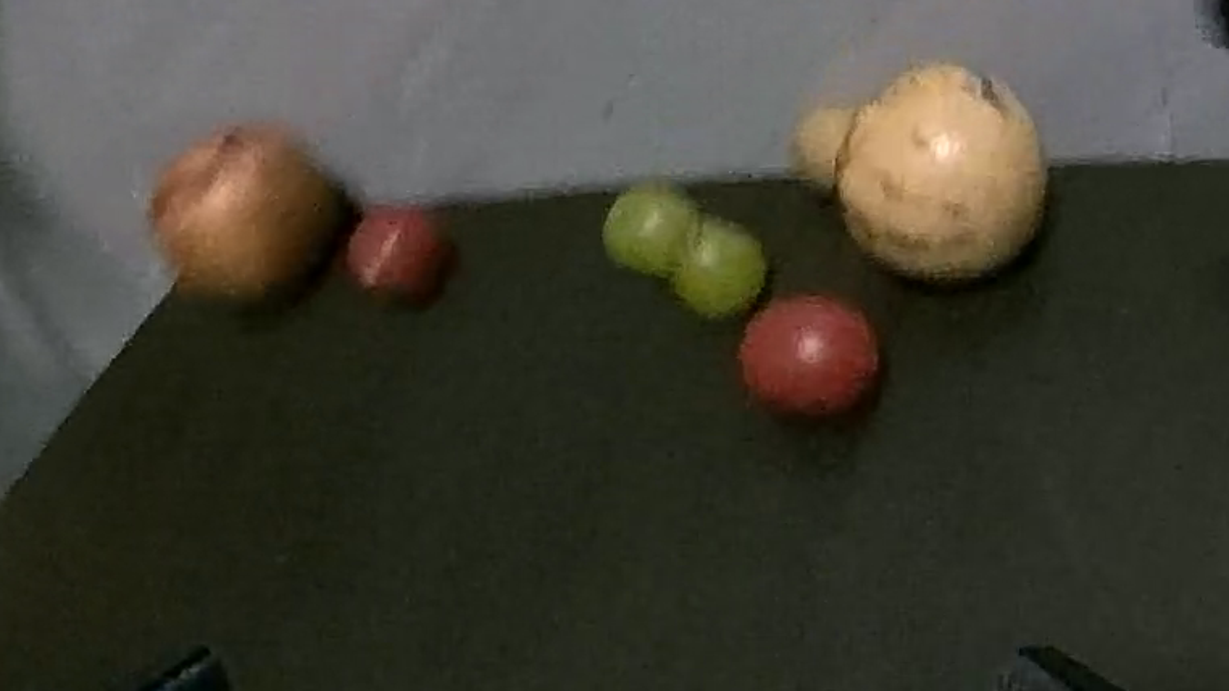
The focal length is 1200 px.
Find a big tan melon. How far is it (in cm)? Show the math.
Location: (944, 173)
Edges: (887, 84), (973, 281)
Size in pixels = √((973 - 887)² + (281 - 84)²) = 215 px
Physical size ≈ 4.9 cm
Depth = focal length · physical size / size in pixels = 1200 · 4.9 / 215 = 27.3 cm
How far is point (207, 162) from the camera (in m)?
0.389
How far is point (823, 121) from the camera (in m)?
0.316
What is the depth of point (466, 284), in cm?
36.1
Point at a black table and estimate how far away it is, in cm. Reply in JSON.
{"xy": [763, 590], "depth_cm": 23.8}
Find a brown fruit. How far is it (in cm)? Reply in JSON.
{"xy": [242, 213], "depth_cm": 38.7}
